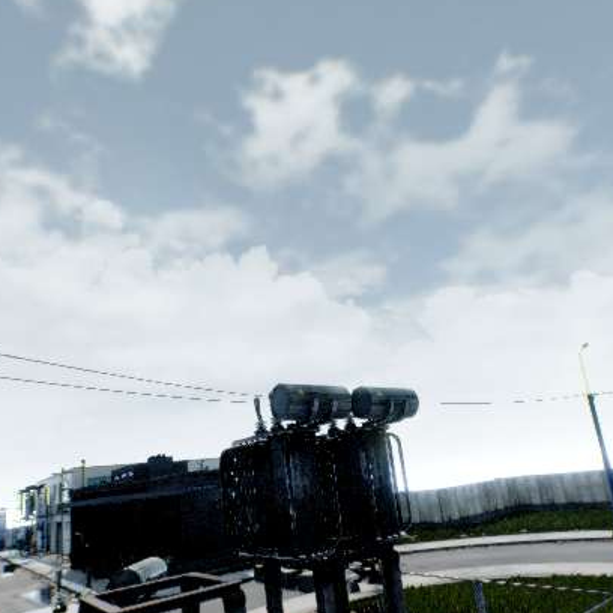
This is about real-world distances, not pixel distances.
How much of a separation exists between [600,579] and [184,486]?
2697cm

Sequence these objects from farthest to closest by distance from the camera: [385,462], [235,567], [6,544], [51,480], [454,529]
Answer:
[6,544], [51,480], [454,529], [235,567], [385,462]

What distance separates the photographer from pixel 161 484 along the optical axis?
37342 mm

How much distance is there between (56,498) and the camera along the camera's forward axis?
6143 centimetres

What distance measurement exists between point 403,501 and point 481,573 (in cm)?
2163

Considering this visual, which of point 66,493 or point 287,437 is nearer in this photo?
point 287,437

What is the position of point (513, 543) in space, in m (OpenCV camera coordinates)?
(13.74, 16.00, 29.92)

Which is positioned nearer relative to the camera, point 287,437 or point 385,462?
point 287,437

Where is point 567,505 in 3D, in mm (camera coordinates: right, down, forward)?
(24697, 19234, 43000)

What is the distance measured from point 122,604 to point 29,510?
61.9 m

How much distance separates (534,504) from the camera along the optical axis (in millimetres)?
45489

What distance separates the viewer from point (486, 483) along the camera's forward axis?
1772 inches

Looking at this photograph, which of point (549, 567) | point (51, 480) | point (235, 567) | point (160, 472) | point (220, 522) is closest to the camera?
point (549, 567)

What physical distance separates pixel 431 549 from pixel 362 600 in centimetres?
1273

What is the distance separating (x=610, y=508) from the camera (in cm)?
3805

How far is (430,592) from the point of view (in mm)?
18875

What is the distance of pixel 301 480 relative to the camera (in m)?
10.4

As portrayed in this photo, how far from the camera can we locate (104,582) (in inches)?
1287

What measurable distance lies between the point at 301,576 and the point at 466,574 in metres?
8.49

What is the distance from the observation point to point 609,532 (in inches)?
1147

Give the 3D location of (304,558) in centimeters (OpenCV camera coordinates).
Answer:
(-5, 546, 963)

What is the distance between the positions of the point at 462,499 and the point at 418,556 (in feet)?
47.5
